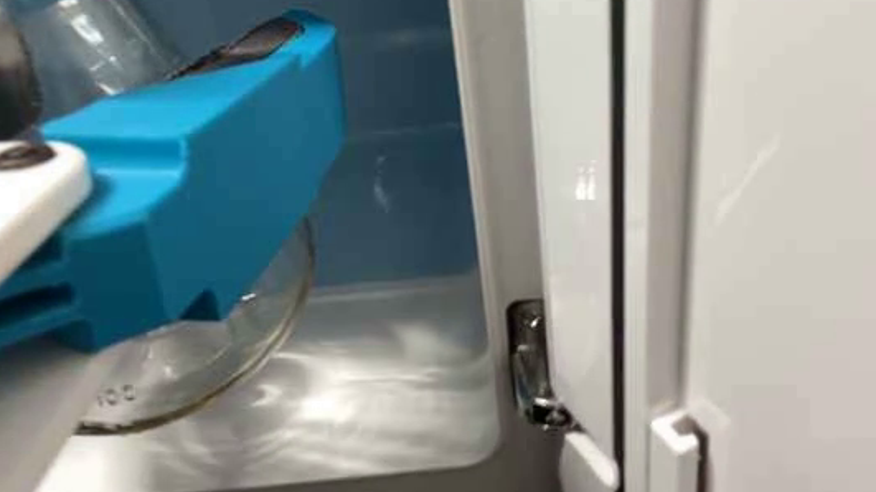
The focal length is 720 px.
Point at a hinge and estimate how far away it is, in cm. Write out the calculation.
Pixel: (538, 406)
Opposite edges: (515, 302), (550, 430)
Span in pixels = √((550 − 515)² + (430 − 302)²) = 133 px
True span ≈ 3.0 cm
Distance = focal length × true span ÷ span in pixels = 720 × 3.0 ÷ 133 = 16.2 cm
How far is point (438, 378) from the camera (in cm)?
21.9
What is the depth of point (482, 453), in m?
0.192
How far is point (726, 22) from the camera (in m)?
0.093
